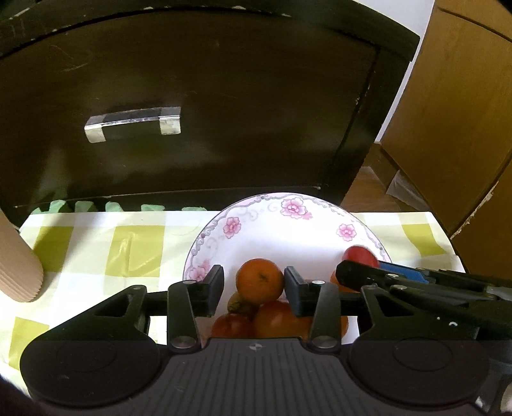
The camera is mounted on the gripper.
Scrolling through this picture from its lower end, which of the metal drawer handle at <160, 119> or the orange fruit at <260, 280> do you come across first? -> the orange fruit
If this photo were printed on clear film and viewed from the back, would the red tomato at <356, 253> be on the right or left of the orange fruit at <260, 280>? -> left
With x increasing toward the image's left edge, which of the orange fruit at <260, 280> or the red tomato at <356, 253> has the larger x? -> the orange fruit
Scanning the photo from top to bottom, do you reach the orange fruit at <260, 280> after the metal drawer handle at <160, 119>? -> yes
